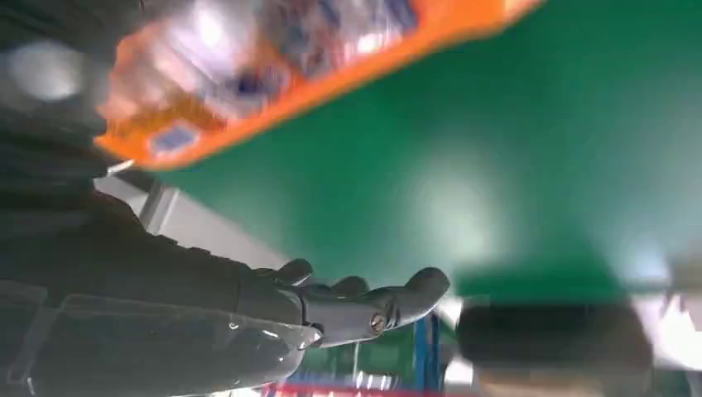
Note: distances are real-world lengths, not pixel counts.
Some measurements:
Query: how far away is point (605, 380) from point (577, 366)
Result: Around 41 millimetres.
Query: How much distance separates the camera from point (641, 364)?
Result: Around 517 millimetres.
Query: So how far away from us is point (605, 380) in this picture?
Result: Around 524 millimetres.
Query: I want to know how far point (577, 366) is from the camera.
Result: Around 533 millimetres.
